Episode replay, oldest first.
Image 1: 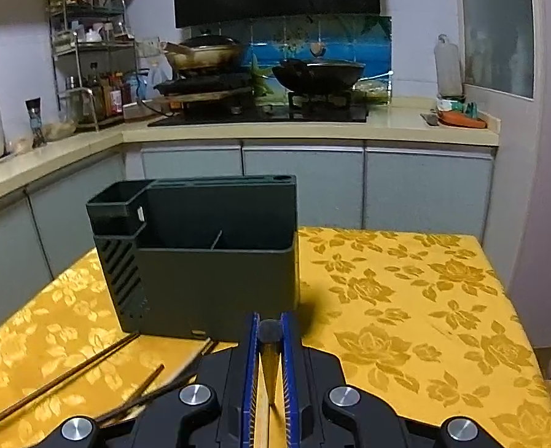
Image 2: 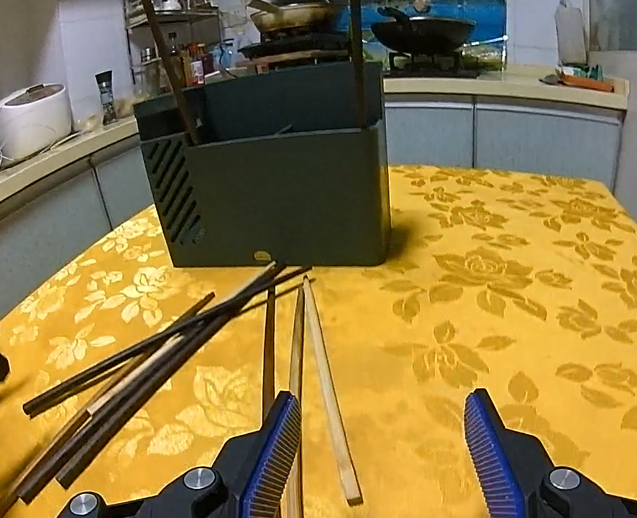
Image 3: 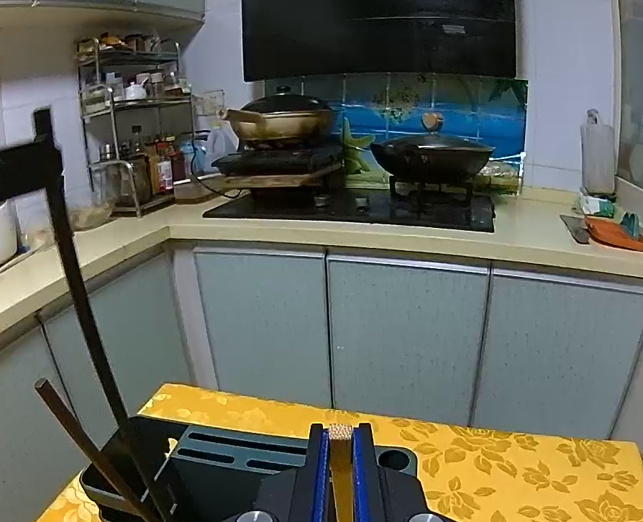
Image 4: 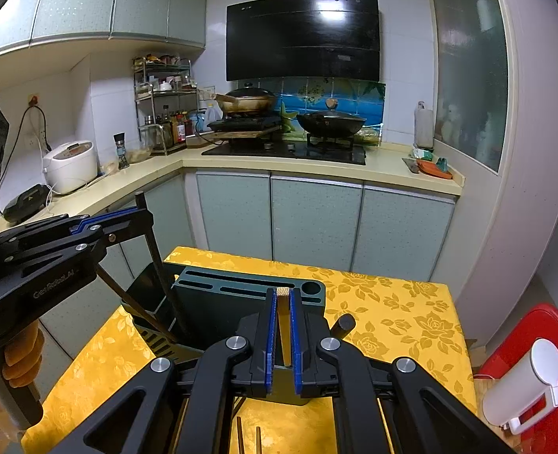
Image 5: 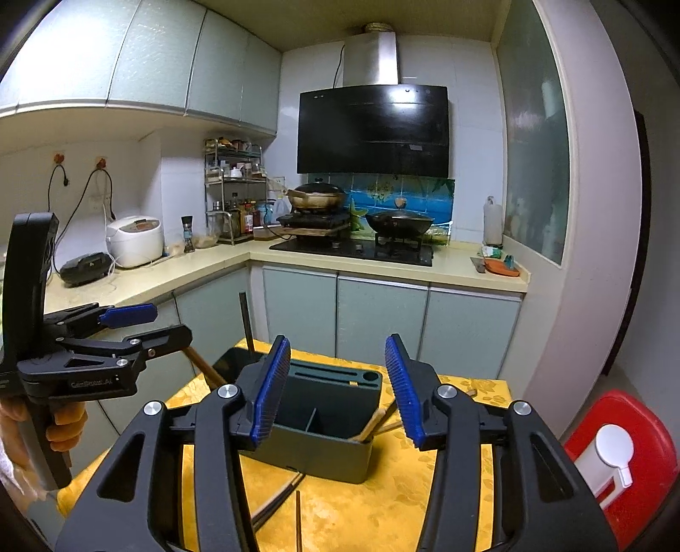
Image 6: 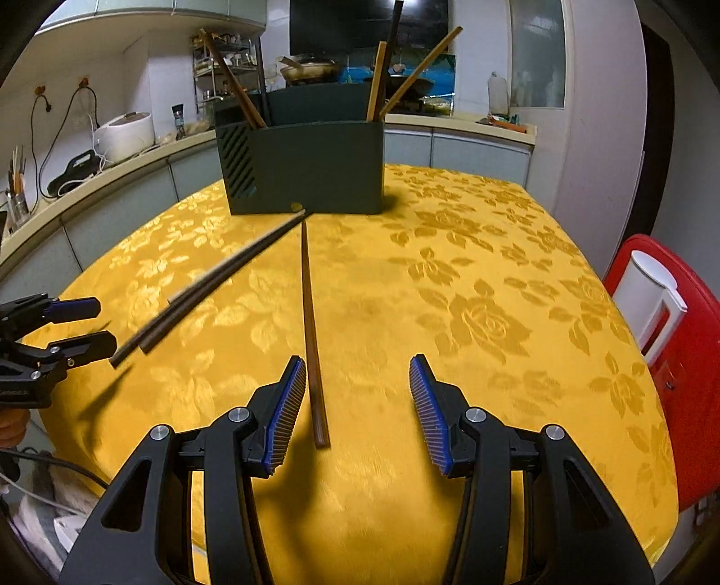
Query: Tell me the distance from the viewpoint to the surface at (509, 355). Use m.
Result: 0.157 meters.
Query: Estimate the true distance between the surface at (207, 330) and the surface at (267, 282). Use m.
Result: 0.066 meters.
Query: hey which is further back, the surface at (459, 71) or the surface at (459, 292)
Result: The surface at (459, 71).
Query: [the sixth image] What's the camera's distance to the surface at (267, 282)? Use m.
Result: 0.222 meters.
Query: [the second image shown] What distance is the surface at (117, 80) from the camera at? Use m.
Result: 1.277 meters.
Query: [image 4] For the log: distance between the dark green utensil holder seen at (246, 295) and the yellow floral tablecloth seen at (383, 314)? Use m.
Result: 0.291 meters.
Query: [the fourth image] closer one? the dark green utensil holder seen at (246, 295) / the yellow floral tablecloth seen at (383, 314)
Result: The dark green utensil holder.
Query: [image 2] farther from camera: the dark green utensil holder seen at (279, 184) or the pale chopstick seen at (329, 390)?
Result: The dark green utensil holder.
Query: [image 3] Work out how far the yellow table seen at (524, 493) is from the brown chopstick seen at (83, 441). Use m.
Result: 0.417 meters.
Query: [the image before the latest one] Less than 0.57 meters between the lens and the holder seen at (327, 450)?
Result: Yes.
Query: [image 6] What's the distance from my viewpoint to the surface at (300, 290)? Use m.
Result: 0.213 meters.
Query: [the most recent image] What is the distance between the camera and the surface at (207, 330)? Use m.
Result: 0.177 meters.
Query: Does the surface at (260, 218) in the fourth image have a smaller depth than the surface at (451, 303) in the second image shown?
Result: No.
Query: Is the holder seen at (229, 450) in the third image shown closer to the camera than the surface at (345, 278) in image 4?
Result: Yes.
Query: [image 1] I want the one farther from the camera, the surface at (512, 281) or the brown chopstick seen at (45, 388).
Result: The surface at (512, 281).
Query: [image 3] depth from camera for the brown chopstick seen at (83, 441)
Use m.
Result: 0.182 meters.
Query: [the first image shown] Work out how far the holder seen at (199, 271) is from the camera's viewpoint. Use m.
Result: 0.361 meters.
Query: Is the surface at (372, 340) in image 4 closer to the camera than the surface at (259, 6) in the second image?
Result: Yes.
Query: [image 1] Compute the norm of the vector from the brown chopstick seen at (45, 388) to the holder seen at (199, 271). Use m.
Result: 0.215 meters.
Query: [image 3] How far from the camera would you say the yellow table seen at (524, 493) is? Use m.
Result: 0.381 meters.
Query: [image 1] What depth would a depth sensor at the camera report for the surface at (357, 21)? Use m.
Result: 1.375 meters.
